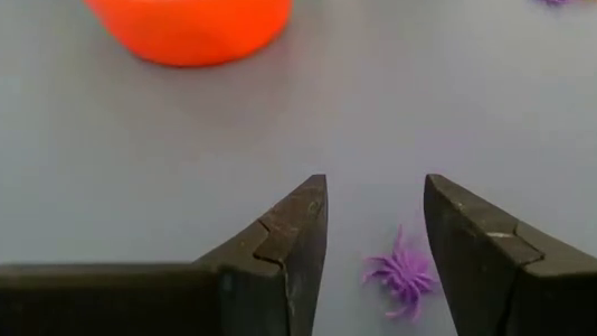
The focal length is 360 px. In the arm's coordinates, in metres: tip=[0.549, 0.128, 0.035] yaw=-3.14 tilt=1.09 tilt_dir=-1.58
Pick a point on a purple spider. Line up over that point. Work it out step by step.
Purple spider: pixel (401, 268)
Spot straight below the gripper: (366, 242)
Offset right in the picture ≈ 0.012 m
Offset up in the picture ≈ -0.009 m
Picture right, in the arm's axes = (cos(yaw), sin(yaw)) = (cos(-3.14), sin(-3.14)) = (-1.000, -0.002)
Picture up, in the arm's axes = (-sin(yaw), cos(yaw)) = (0.002, -1.000)
Move = offset right * picture right + offset up * picture up = 0.012 * (-1.000, -0.002) + (-0.009) * (0.002, -1.000) = (-0.012, 0.009) m
Goal = tip + move = (0.549, 0.128) + (-0.012, 0.009) = (0.537, 0.137) m
Length of the move = sqrt((-0.012)^2 + 0.009^2) = 0.015 m
Lined up to begin with (within 0.02 m)? 0.015 < 0.02, so yes
